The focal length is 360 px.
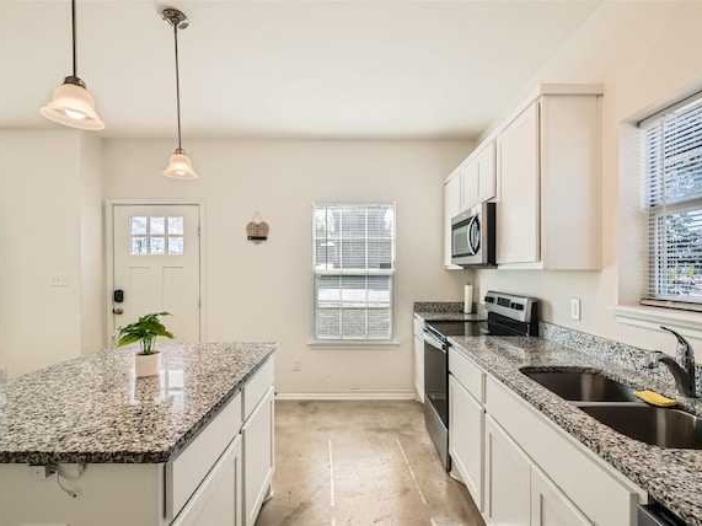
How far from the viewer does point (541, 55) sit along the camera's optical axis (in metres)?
2.33

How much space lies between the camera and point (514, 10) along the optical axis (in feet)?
6.31

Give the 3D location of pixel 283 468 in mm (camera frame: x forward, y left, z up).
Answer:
(2505, 469, -1436)

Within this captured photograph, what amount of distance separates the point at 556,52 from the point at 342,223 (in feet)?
7.59

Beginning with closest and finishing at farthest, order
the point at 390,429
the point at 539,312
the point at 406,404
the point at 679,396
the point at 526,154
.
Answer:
the point at 679,396 → the point at 526,154 → the point at 539,312 → the point at 390,429 → the point at 406,404

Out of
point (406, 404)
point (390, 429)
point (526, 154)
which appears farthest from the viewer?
point (406, 404)

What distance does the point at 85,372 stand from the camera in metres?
1.63

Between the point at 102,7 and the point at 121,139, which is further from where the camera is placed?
the point at 121,139

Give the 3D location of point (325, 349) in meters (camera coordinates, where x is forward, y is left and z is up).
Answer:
(3.85, 0.27, -0.93)

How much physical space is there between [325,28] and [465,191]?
1.65 metres

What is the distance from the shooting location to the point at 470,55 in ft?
7.66

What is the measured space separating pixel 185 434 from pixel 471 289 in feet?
10.3

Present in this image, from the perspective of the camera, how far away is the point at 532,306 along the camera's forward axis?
240cm

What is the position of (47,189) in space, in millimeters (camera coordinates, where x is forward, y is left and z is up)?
(3641, 3019, 728)

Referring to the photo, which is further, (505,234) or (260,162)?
(260,162)

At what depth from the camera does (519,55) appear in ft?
7.68

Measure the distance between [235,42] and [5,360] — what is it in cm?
390

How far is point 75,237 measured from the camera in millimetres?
3622

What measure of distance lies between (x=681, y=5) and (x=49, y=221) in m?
4.89

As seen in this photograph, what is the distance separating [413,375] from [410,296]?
843 millimetres

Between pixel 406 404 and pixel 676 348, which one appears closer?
pixel 676 348

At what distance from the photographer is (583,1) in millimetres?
1853

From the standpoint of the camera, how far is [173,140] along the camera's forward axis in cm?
393
